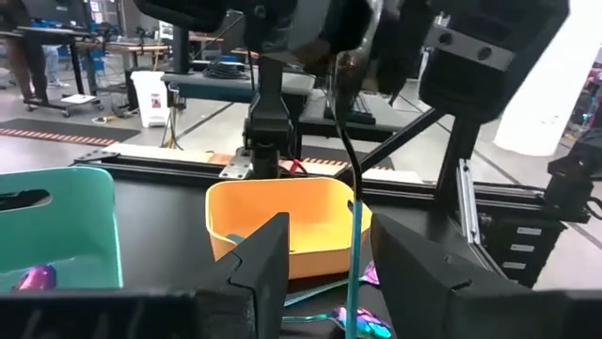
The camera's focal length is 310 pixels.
Say whether the iridescent purple spoon at (369, 281) is left of the gripper.
(A) Yes
(B) No
Answer:
B
The teal bin at (57, 232) sideways from the fingers: how far?
(A) 11.6 inches left
(B) 11.6 inches right
Answer:
A
Lateral offset, tool tip to the orange bin at (243, 201)?
(A) 3.9 inches left
(B) 3.9 inches right
Answer:
A
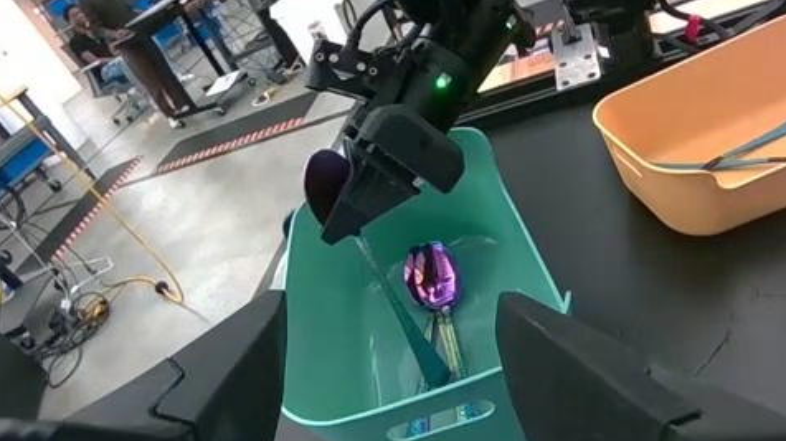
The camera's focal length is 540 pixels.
Say whether the spoon at (327, 172) is left of the gripper.
(A) Yes
(B) No
Answer:
A
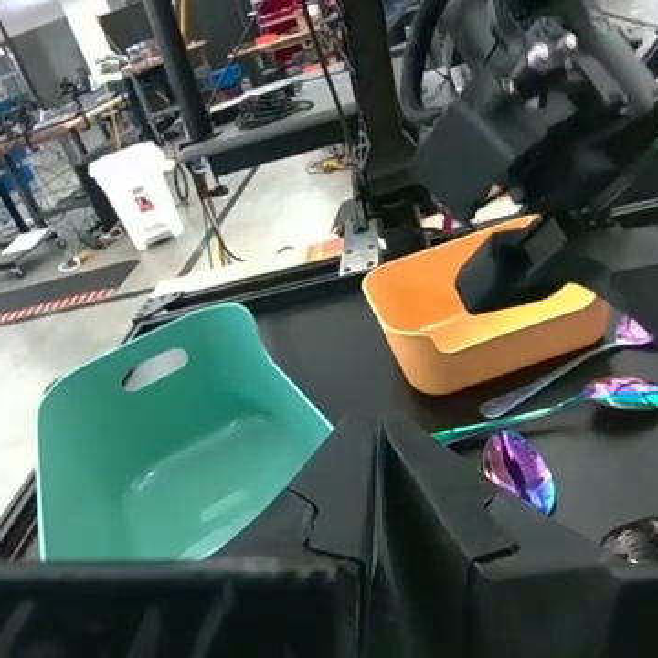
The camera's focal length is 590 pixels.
Say whether the iridescent purple spoon at (492, 410) is left of the gripper.
(A) No
(B) Yes
Answer:
A
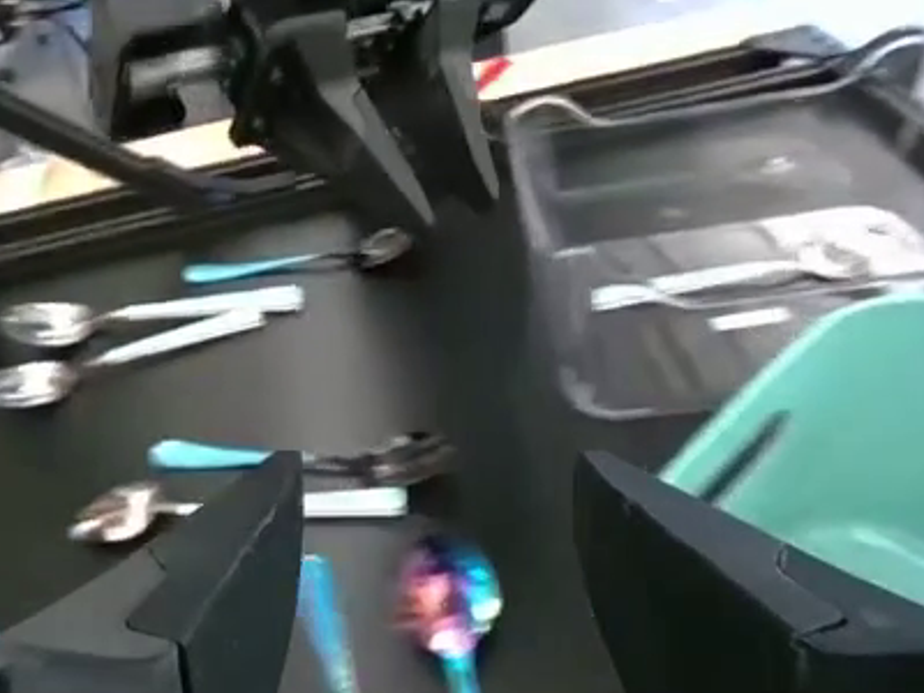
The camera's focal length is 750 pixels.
Say whether the silver spoon at (26, 386) is left of the gripper.
(A) Yes
(B) No
Answer:
A
